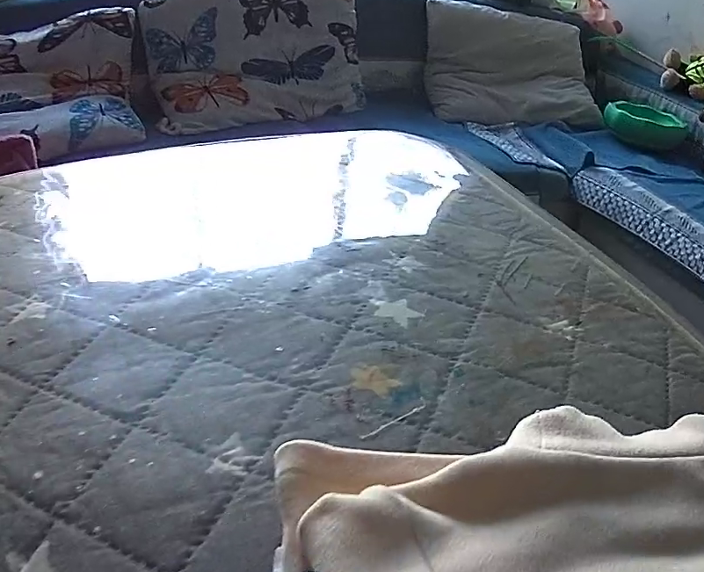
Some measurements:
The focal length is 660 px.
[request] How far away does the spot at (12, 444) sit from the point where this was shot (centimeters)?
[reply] 24.0 cm
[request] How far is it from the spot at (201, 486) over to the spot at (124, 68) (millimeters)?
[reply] 1643 mm
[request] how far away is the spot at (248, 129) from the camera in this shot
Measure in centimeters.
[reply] 169.4 cm
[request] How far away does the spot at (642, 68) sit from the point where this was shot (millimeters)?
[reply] 2145 mm
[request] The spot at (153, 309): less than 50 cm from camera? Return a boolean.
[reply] true
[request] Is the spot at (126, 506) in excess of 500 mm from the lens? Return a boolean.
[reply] false
